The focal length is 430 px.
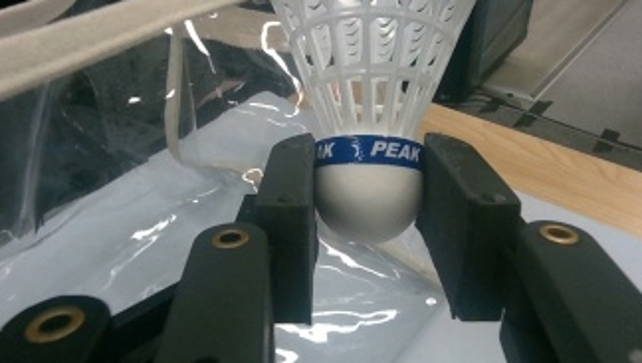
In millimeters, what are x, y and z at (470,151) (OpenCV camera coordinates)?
(34, -7, 96)

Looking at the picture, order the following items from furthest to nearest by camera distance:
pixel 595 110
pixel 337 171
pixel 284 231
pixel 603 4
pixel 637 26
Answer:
pixel 603 4 → pixel 637 26 → pixel 595 110 → pixel 337 171 → pixel 284 231

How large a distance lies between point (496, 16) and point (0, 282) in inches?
64.50

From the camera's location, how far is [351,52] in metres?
0.097

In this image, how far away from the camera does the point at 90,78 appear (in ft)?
0.822

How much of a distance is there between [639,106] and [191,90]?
1.789m

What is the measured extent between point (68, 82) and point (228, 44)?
3.81 inches

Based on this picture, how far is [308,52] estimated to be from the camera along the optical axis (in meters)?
0.102

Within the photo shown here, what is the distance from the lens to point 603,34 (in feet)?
6.494

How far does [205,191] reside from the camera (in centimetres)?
35.7

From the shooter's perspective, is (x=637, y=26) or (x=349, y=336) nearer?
(x=349, y=336)

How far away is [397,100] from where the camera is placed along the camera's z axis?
10.0 cm

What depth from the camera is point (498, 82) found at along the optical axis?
174.9 cm

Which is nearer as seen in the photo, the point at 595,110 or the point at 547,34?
the point at 595,110

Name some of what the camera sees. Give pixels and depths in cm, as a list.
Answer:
- white plastic shuttlecock (369,92): 9.8 cm

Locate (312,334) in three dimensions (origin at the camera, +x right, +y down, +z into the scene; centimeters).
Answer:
(-0.5, 9.1, 25.7)

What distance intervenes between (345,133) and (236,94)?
21.3 centimetres

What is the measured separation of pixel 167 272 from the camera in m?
0.304
